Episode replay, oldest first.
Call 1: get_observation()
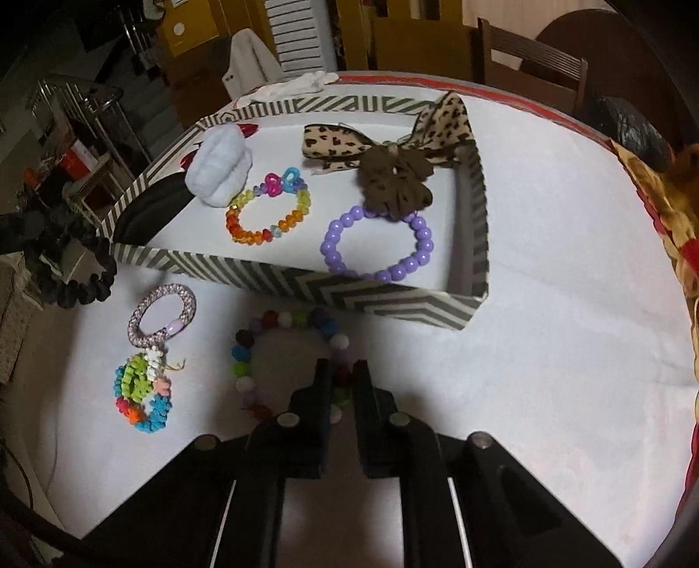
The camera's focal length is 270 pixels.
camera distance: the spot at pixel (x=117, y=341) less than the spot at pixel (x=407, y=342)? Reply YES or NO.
NO
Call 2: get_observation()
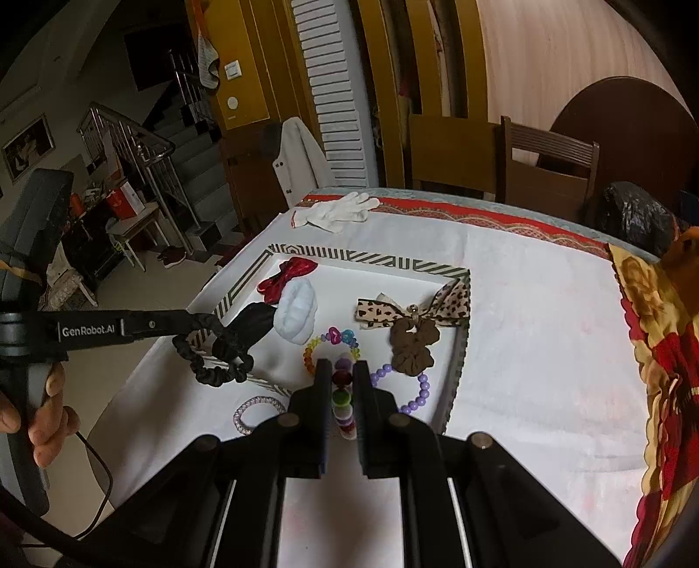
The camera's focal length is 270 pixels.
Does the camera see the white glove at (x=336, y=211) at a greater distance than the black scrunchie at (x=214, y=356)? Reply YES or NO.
YES
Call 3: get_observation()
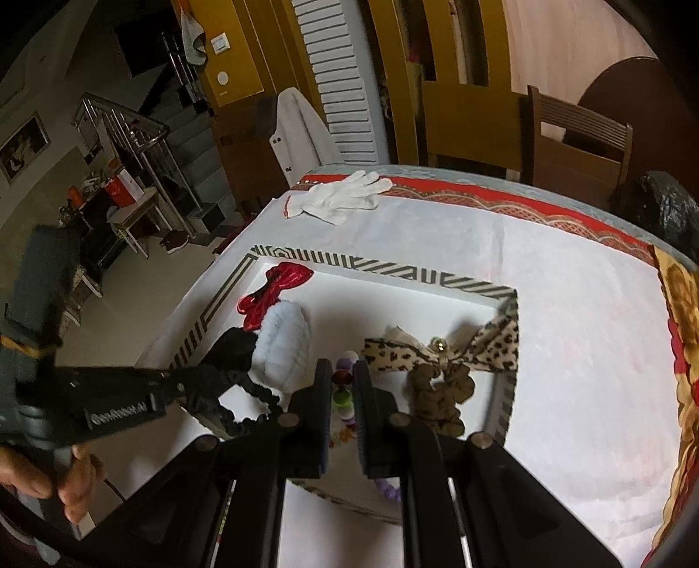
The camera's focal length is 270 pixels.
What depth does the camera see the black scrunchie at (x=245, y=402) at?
The depth is 251mm.
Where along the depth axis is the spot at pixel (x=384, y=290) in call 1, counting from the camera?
Close to 115mm.
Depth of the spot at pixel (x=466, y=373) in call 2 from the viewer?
The depth is 271mm.
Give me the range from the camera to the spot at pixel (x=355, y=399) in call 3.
The spot at pixel (x=355, y=399) in call 3 sits about 101mm away.
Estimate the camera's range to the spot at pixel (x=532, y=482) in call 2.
The camera is 43mm from the spot at pixel (x=532, y=482) in call 2.
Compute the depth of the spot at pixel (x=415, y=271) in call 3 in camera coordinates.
Depth: 269mm.
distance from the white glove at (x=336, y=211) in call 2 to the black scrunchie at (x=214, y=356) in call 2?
About 387mm.
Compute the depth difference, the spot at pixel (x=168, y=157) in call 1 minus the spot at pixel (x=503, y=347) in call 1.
Just about 124mm.
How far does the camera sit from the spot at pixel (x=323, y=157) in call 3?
It's 869mm away.
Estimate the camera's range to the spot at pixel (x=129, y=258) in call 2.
Close to 2294mm.
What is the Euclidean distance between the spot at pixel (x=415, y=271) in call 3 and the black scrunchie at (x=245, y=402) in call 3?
Somewhere around 223mm.
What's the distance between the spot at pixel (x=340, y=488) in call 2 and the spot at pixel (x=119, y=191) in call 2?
The distance is about 2906mm.
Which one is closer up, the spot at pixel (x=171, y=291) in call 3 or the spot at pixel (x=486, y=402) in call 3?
That would be the spot at pixel (x=486, y=402) in call 3.
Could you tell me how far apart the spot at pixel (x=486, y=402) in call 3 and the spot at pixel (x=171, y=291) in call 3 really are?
They're about 1982mm apart.
